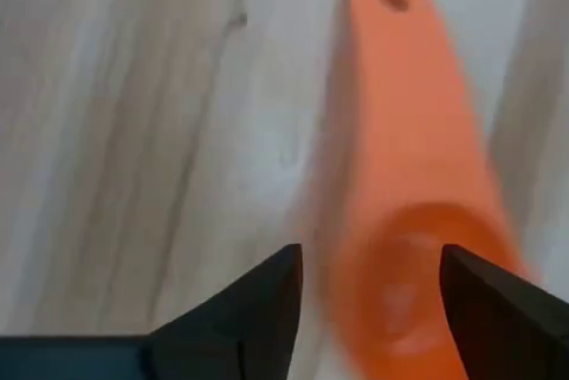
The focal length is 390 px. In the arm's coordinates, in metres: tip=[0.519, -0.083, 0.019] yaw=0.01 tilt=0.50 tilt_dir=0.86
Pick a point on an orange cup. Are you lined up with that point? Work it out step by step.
Orange cup: pixel (414, 253)
Spot straight below the gripper: (375, 262)
Gap right in the picture ≈ 0.013 m
Gap up in the picture ≈ 0.002 m
Picture right, in the arm's axes = (cos(yaw), sin(yaw)) = (cos(0.01), sin(0.01)) = (1.000, 0.010)
Picture up, in the arm's axes = (-sin(yaw), cos(yaw)) = (-0.010, 1.000)
Move = gap right × picture right + gap up × picture up = 0.013 × (1.000, 0.010) + 0.002 × (-0.010, 1.000) = (0.013, 0.002) m
Target = tip + move = (0.519, -0.083) + (0.013, 0.002) = (0.532, -0.081) m
Distance to move = √(0.013² + 0.002²) = 0.013 m
Lined up (within 0.02 m)? 0.013 < 0.02, so yes
